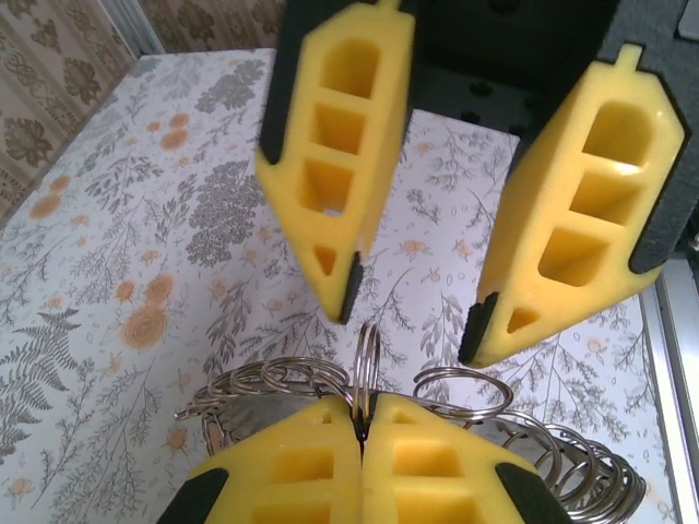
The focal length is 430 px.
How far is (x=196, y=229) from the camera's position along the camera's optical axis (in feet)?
1.537

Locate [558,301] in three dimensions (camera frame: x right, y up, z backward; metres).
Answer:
(0.039, -0.008, -0.081)

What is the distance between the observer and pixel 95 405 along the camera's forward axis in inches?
14.54

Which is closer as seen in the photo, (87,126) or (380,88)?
(380,88)

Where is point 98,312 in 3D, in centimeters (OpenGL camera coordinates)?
(-25.7, -5.1, -42.7)

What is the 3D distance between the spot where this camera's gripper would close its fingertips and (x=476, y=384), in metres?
0.257

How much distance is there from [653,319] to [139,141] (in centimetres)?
62.5

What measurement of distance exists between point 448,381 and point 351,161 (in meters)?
0.282

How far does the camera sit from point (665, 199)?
77 mm

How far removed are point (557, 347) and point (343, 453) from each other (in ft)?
1.019

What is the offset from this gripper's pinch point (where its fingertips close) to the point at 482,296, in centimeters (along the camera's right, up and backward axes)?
(2.8, 2.6, -0.5)

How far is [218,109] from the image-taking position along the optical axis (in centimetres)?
59.3

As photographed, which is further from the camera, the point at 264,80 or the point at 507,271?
the point at 264,80

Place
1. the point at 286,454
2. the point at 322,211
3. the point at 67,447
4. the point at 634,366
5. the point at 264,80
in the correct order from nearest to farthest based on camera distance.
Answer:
the point at 286,454
the point at 322,211
the point at 634,366
the point at 67,447
the point at 264,80

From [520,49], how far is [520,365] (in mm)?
275

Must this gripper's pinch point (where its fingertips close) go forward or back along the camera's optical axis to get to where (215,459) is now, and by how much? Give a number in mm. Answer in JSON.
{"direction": "back", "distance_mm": 27}

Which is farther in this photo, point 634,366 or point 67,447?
point 67,447

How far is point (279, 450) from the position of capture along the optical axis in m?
0.070

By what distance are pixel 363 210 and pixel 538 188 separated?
34 millimetres

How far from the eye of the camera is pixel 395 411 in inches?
3.23

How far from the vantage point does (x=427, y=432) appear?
0.238ft

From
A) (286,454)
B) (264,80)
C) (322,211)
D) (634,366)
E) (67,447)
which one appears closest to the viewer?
(286,454)

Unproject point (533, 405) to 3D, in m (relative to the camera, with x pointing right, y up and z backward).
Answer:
(0.132, -0.105, -0.310)

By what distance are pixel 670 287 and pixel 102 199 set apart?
1.999 ft

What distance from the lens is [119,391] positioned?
374mm

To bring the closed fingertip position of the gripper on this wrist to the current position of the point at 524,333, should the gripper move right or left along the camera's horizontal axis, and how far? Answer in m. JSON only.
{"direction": "right", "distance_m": 0.032}

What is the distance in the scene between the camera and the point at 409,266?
39.5cm
